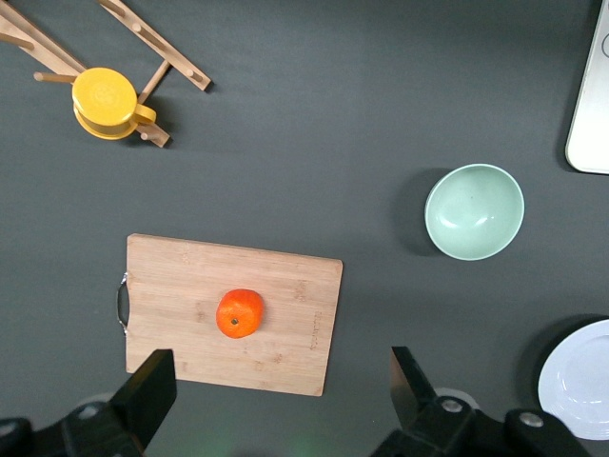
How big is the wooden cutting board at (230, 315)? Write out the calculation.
Physical size ≈ 33.0 cm
Edge pixels: (129, 302), (333, 329)
Size in the image = sqrt((333 - 129)^2 + (329 - 302)^2) = 206 px
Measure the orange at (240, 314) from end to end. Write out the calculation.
Physical size ≈ 7.1 cm
Edge pixels: (240, 289), (240, 338)
Size in the image = 338 - 289 = 49 px
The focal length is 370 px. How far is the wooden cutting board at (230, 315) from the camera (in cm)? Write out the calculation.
Distance from the camera = focal length * physical size / size in the image = 370 * 33.0 / 206 = 59.3 cm
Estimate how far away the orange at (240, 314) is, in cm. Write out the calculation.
Distance from the camera = focal length * physical size / size in the image = 370 * 7.1 / 49 = 53.6 cm
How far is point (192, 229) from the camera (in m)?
0.571
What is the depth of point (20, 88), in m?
0.527
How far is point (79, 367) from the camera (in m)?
0.624
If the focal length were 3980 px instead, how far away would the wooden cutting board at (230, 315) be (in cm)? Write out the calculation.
Distance from the camera = focal length * physical size / size in the image = 3980 * 33.0 / 206 = 637.6 cm
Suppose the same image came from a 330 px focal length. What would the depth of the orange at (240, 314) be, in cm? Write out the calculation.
Distance from the camera = focal length * physical size / size in the image = 330 * 7.1 / 49 = 47.8 cm
